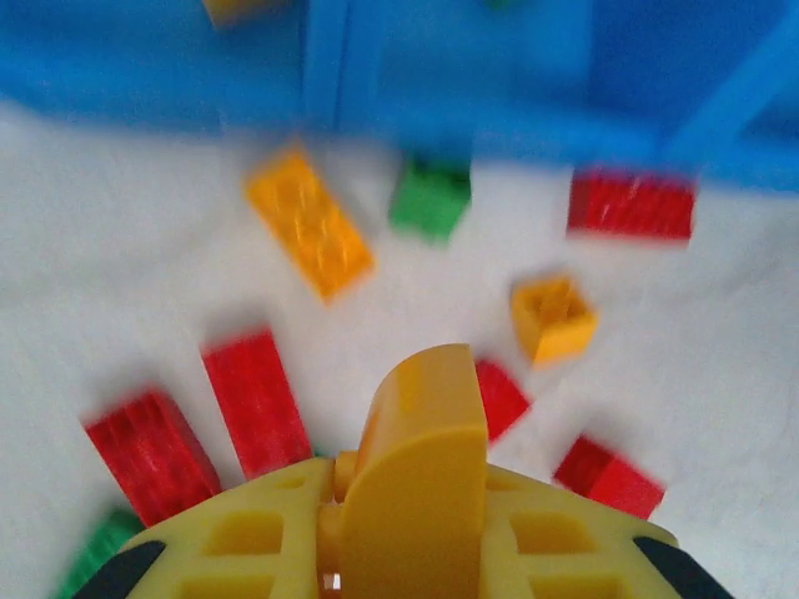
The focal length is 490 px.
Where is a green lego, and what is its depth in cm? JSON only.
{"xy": [433, 192], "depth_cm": 22.0}
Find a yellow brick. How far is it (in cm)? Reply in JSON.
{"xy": [303, 215], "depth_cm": 21.7}
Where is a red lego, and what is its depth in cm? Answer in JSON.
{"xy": [147, 446], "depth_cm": 20.8}
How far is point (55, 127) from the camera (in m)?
0.213
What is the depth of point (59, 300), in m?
0.217
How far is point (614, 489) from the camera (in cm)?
24.6
